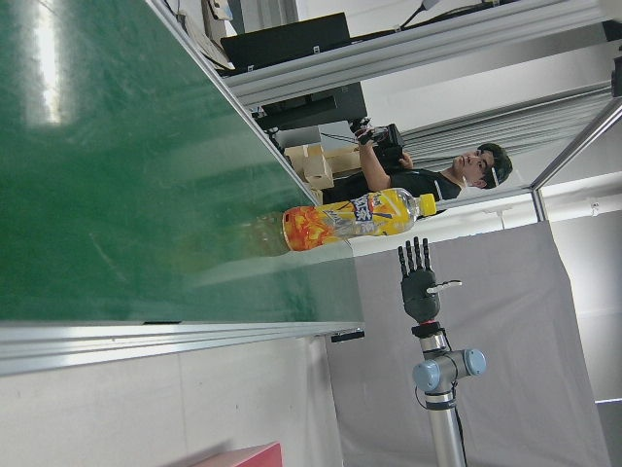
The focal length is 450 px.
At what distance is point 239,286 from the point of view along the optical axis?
0.43 m

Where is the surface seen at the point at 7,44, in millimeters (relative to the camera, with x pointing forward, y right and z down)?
(194, -133, -82)

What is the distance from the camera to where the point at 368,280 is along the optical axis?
1.82 meters

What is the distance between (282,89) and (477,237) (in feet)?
4.16

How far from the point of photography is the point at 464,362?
1280 mm

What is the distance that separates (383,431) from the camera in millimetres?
1701

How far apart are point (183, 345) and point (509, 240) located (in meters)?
1.65

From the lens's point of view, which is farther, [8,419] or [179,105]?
[8,419]

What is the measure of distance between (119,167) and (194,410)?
1.844 ft

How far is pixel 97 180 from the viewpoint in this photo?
0.24 meters

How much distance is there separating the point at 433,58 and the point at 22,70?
0.64 metres

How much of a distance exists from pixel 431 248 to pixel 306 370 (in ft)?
2.40

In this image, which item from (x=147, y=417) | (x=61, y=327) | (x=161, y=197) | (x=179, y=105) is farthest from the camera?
(x=147, y=417)

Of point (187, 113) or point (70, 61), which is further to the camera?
point (187, 113)

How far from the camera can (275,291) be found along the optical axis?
55.4cm

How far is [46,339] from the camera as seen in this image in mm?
193

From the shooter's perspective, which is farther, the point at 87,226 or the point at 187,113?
the point at 187,113

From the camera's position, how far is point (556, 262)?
166.2 centimetres

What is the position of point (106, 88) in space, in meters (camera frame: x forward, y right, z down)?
(0.262, -0.121, -0.085)

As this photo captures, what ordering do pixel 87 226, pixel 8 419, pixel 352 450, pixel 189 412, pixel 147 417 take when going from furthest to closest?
pixel 352 450, pixel 189 412, pixel 147 417, pixel 8 419, pixel 87 226

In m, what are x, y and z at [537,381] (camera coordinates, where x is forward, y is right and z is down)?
(1.616, 0.813, 0.536)

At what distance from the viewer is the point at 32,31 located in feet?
0.69

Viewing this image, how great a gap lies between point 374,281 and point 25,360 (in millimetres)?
1680
